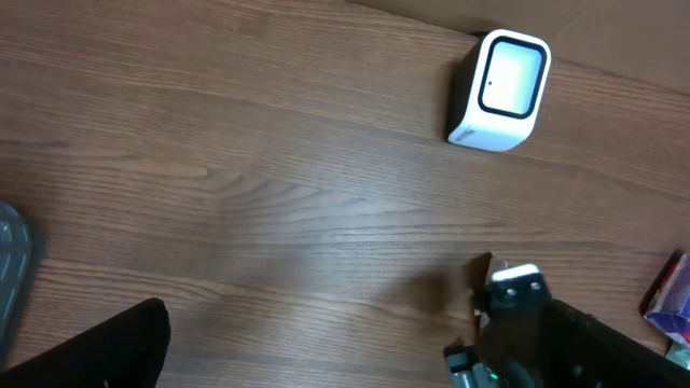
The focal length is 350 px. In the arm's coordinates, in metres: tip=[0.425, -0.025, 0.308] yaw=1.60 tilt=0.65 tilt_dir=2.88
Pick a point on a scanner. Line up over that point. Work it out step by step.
Scanner: pixel (501, 91)
Spot straight below the gripper: (288, 267)
Gap right in the picture: about 0.230 m
Gap up in the picture: about 0.200 m
Picture right, in the arm's axes = (cos(yaw), sin(yaw)) = (cos(1.60), sin(1.60)) = (-0.029, 1.000)
Picture up, in the arm's axes = (-sin(yaw), cos(yaw)) = (-1.000, -0.029)
Move = gap right * picture right + gap up * picture up = 0.230 * (-0.029, 1.000) + 0.200 * (-1.000, -0.029) = (-0.207, 0.224) m
Target = tip + move = (0.425, -0.025) + (-0.207, 0.224) = (0.218, 0.199) m
Distance to move = sqrt((-0.207)^2 + 0.224^2) = 0.305 m
Lined up before moving (within 0.02 m)? 0.305 >= 0.02, so no
